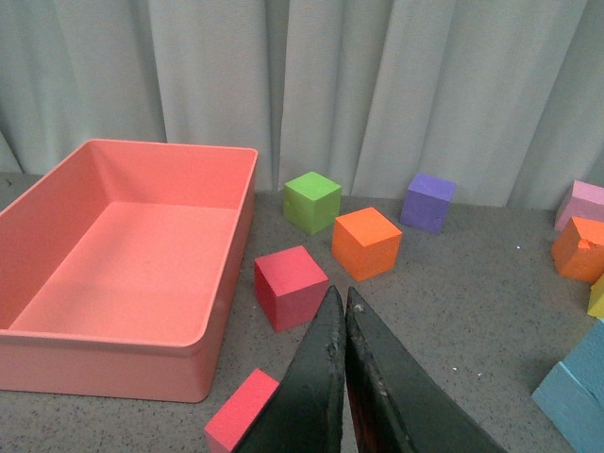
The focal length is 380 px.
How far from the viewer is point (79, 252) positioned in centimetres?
49.4

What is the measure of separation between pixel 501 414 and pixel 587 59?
0.487 meters

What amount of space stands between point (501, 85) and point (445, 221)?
21.0cm

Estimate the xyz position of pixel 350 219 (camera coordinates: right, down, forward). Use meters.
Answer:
(0.063, -0.016, 0.480)

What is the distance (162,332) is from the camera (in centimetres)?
39.8

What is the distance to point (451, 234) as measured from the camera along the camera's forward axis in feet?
1.865

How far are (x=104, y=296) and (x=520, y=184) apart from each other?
65.4 cm

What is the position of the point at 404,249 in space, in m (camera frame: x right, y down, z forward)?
(0.146, 0.025, 0.533)

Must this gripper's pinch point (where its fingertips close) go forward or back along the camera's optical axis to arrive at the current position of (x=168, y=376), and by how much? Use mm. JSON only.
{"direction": "forward", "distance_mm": 199}

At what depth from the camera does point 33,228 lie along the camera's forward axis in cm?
42.2

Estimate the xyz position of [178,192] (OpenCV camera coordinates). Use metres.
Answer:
(-0.188, -0.060, 0.578)

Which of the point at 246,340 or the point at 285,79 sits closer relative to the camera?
the point at 246,340

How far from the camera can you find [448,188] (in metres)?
0.551

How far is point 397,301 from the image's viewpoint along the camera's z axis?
1.488 feet

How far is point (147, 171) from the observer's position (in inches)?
22.02

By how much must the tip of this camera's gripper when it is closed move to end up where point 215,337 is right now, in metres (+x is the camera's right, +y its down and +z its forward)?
(-0.085, 0.074, 0.228)

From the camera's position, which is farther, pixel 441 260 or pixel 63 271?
pixel 441 260

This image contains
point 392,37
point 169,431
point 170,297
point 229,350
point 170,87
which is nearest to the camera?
point 169,431

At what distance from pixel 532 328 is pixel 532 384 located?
79mm

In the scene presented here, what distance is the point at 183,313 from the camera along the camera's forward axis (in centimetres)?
42.0

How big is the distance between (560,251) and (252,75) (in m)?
0.498

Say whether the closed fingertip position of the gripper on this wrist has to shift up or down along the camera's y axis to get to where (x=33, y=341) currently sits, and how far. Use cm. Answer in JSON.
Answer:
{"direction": "down", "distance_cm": 6.2}

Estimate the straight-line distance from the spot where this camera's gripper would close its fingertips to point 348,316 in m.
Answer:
0.016

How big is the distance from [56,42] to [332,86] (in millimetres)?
407

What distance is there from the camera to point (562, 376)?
0.325 meters

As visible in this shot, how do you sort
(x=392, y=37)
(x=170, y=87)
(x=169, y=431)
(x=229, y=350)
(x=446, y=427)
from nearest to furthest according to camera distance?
1. (x=446, y=427)
2. (x=169, y=431)
3. (x=229, y=350)
4. (x=392, y=37)
5. (x=170, y=87)

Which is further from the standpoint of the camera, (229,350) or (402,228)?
(402,228)
